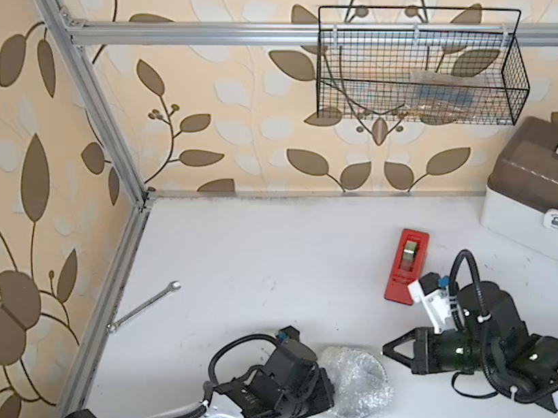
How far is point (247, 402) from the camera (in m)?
0.65
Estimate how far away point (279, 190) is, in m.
1.26
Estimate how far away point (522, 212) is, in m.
1.02
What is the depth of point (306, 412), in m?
0.78
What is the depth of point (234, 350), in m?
0.84
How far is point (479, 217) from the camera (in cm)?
115.4
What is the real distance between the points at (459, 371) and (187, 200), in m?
0.81
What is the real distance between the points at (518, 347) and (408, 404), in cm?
32.5
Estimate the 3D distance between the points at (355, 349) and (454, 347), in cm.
23.9
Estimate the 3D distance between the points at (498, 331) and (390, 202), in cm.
64.0
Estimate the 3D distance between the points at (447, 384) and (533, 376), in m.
0.15
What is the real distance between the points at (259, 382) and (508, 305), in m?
0.35
